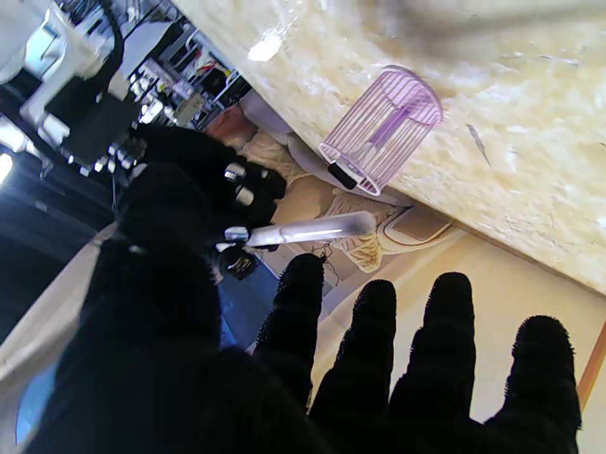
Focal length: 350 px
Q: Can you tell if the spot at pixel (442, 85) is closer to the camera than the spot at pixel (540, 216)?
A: yes
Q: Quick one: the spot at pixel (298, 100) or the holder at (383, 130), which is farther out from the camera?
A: the spot at pixel (298, 100)
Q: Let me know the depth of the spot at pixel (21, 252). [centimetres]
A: 312.8 cm
